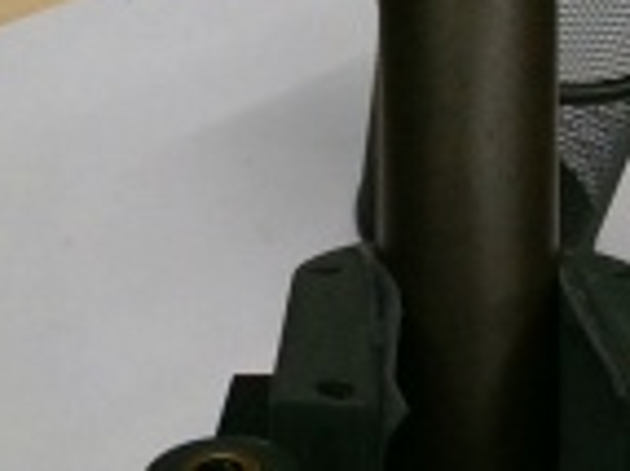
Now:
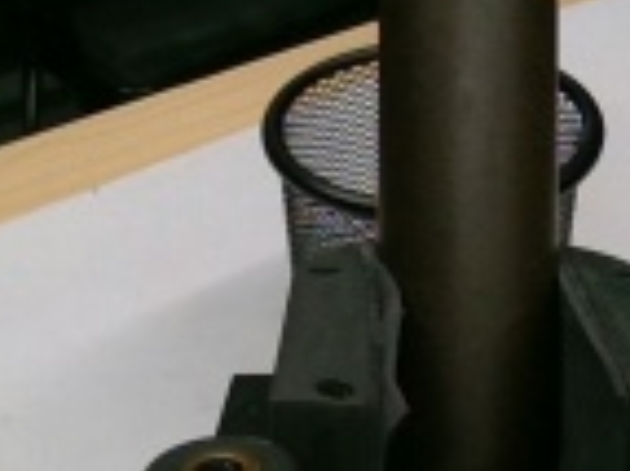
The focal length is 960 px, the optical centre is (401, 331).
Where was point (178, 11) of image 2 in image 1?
out of view
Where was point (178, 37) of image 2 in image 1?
out of view
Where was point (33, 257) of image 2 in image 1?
[61, 60]
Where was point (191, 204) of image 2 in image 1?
[224, 10]
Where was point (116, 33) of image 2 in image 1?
out of view
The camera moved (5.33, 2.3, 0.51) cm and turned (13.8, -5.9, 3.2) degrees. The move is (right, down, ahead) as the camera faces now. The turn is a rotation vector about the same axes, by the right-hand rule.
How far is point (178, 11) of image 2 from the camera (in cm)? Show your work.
Match in image 1: out of view, so can't triangulate
Estimated depth: about 106.9 cm
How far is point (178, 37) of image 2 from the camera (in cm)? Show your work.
Match in image 1: out of view, so can't triangulate
Estimated depth: about 102.7 cm
